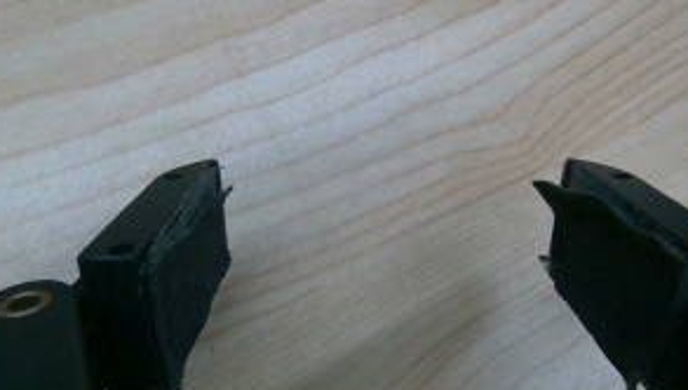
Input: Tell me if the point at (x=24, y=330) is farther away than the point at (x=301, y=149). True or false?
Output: False.
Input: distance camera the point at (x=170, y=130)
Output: 5in.
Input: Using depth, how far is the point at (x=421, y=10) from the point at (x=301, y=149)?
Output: 2in.
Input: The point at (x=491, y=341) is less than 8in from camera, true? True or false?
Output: True.
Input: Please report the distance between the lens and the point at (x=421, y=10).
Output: 6in.
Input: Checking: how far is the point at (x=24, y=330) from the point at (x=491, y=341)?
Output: 3in.
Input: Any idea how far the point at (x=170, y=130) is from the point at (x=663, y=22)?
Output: 6in.
